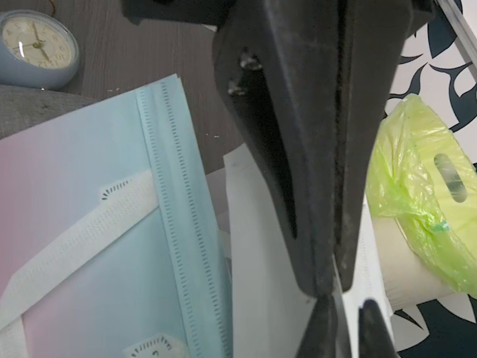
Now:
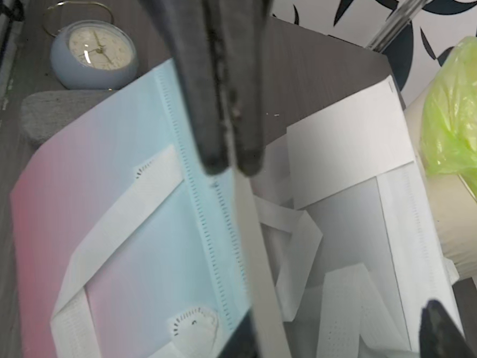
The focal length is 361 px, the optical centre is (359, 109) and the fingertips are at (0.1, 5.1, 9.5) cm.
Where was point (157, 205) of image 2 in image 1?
[124, 230]
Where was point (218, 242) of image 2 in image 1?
[191, 271]
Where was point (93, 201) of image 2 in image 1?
[43, 220]
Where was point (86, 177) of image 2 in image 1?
[36, 192]
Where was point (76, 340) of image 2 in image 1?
out of view
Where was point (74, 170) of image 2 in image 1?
[19, 183]
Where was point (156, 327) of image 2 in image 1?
out of view
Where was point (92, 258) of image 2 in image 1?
[37, 284]
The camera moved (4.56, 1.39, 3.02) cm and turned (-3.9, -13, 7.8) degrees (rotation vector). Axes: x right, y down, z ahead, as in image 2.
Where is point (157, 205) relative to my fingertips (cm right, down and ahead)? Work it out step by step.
In image 1: (124, 230)
Lens distortion: small
Without the rotation = (124, 230) rotated by (3.9, 13, -7.8) degrees = (244, 214)
Disparity in x = 244 - 157 = 87 px
Pixels from centre = 244 - 359 = -115 px
Depth = (focal length * move right - pixels from centre * move ahead) / disparity = (361 * 4.56 - (-115) * 3.02) / 87 = (1646.16 - (-347.3)) / 87 = 1993.46 / 87 = 22.9 cm
Right of the camera ~ -12.7 cm
Down from the camera ~ 5.7 cm
From the fingertips = (right, down, depth) - fingertips = (-12.7, 5.7, 22.9) - (0.1, 5.1, 9.5) = (-12.8, 0.6, 13.4) cm
If I closed now, would that point be between the fingertips? no
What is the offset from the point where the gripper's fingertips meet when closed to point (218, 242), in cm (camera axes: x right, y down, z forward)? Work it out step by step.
In image 1: (191, 271)
Lens distortion: small
Without the rotation = (191, 271) rotated by (3.9, 13, -7.8) degrees = (305, 247)
Disparity in x = 305 - 218 = 87 px
Pixels from centre = 305 - 359 = -54 px
Depth = (focal length * move right - pixels from centre * move ahead) / disparity = (361 * 4.56 - (-54) * 3.02) / 87 = (1646.16 - (-163.08)) / 87 = 1809.24 / 87 = 20.8 cm
Right of the camera ~ -8.1 cm
Down from the camera ~ 7.1 cm
From the fingertips = (right, down, depth) - fingertips = (-8.1, 7.1, 20.8) - (0.1, 5.1, 9.5) = (-8.2, 2.0, 11.3) cm
If I closed now, would that point be between the fingertips? no
